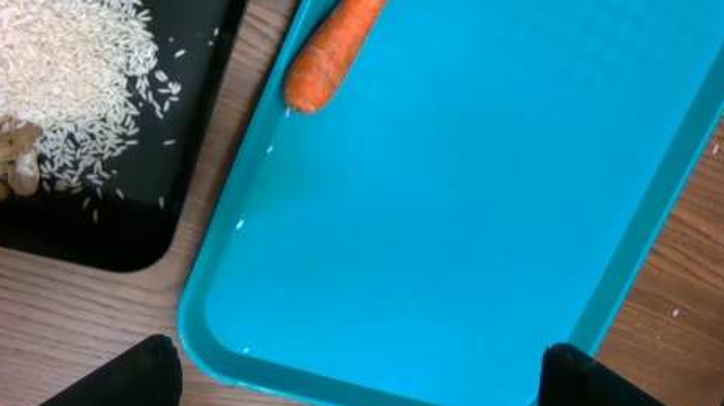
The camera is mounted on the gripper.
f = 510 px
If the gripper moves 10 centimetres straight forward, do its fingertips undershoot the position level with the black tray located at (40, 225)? Yep
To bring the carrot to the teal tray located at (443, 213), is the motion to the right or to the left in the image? right
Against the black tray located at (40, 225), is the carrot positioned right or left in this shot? right
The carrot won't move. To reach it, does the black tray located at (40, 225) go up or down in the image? up
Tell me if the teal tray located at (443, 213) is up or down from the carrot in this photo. down
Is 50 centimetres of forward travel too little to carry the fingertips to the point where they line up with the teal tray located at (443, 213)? Nope
